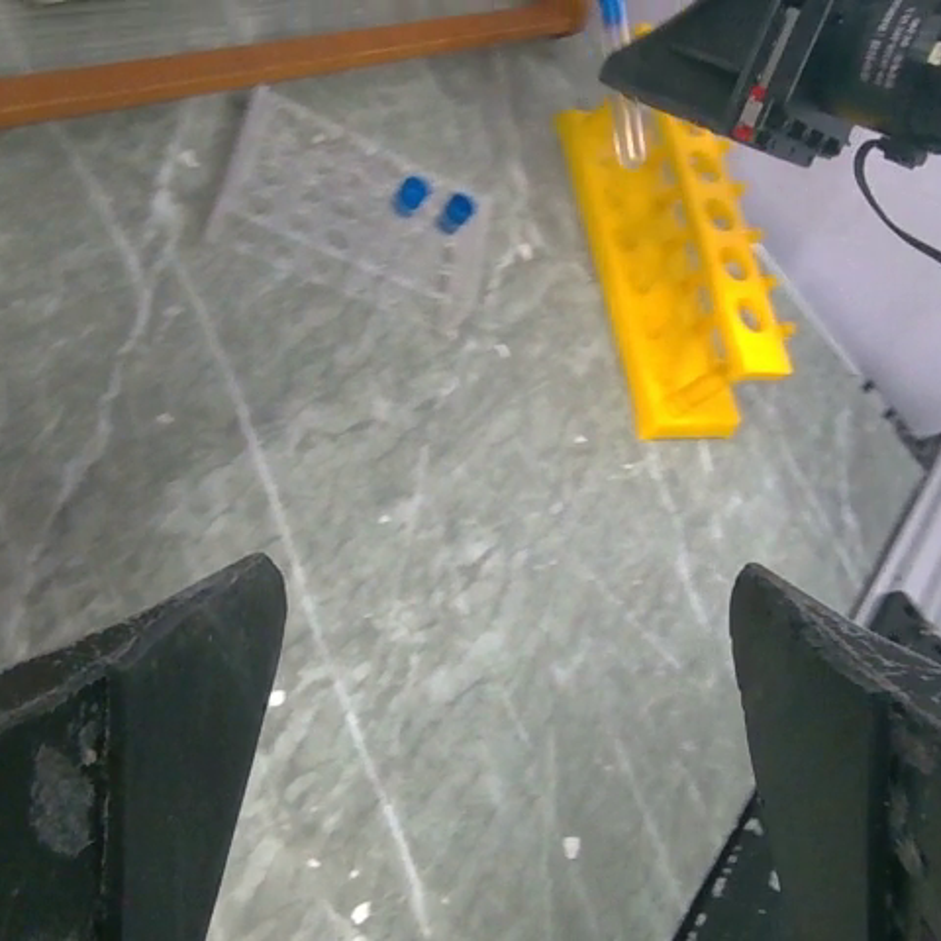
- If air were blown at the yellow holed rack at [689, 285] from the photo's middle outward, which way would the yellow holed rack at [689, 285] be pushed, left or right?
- Right.
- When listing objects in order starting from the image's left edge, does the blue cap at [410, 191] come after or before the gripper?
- Before.
